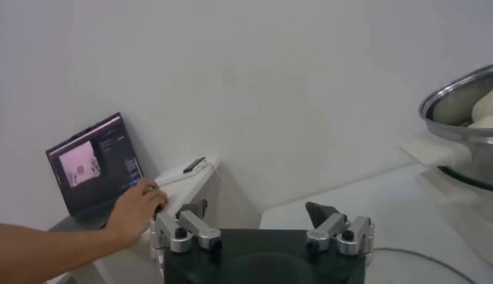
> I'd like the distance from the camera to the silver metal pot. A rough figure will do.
Roughly 0.40 metres.
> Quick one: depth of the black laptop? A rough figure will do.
Roughly 0.81 metres.
